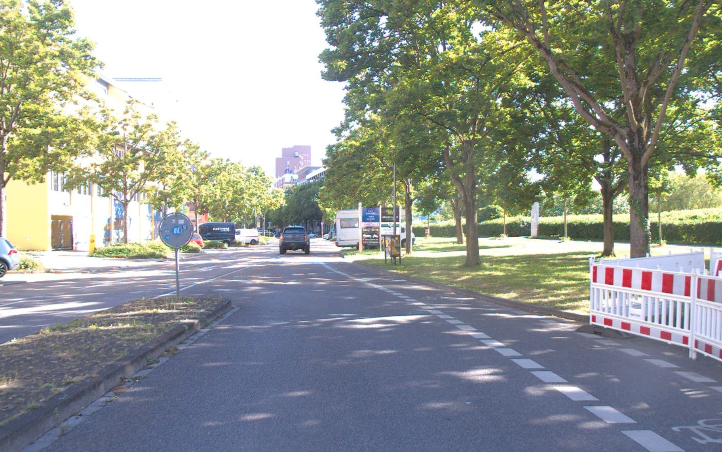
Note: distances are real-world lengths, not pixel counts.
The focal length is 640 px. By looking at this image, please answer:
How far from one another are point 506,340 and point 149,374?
16.1 ft

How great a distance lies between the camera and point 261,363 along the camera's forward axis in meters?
7.41

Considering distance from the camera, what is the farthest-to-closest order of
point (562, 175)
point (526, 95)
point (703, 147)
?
point (562, 175) → point (526, 95) → point (703, 147)

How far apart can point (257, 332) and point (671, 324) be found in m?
6.46

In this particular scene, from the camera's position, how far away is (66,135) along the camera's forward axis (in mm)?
25868

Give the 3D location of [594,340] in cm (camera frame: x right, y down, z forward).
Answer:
(338, 158, 919)

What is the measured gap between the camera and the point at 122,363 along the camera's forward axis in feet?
22.3

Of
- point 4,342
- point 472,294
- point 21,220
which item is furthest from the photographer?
point 21,220

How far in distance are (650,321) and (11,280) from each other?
21.8 metres

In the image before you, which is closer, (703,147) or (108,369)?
(108,369)

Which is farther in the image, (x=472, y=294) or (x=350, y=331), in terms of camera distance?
(x=472, y=294)

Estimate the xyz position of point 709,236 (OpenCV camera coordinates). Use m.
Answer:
(21.26, 0.60, 38.66)

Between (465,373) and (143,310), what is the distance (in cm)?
617

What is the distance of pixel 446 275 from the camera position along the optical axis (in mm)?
21357

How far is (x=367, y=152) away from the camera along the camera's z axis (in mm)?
33504

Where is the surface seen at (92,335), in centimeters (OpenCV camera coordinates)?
(-352, 136, 843)

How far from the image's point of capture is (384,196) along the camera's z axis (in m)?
42.9

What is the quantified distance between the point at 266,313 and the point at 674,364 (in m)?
7.01

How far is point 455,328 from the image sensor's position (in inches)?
405

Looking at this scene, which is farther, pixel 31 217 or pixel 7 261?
pixel 31 217

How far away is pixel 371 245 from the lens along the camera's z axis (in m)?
46.6

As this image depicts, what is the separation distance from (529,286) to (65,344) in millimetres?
11877

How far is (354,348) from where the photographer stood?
835 cm
